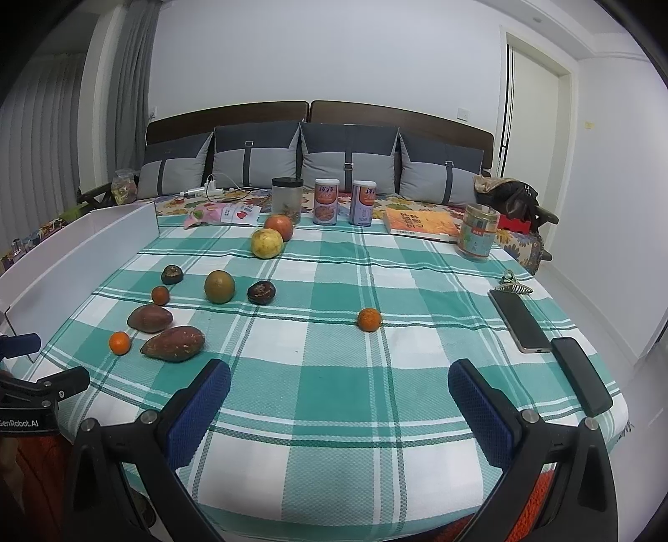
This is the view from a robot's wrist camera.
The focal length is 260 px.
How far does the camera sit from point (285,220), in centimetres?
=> 54.1
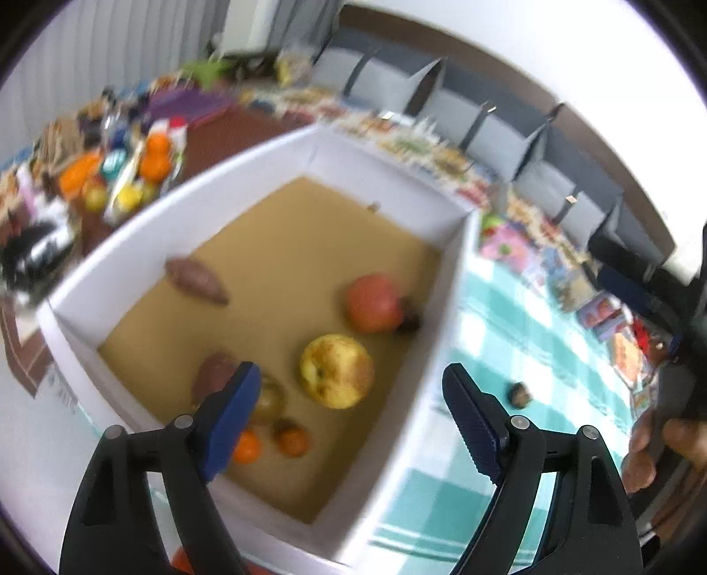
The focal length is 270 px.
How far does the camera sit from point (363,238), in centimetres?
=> 41.1
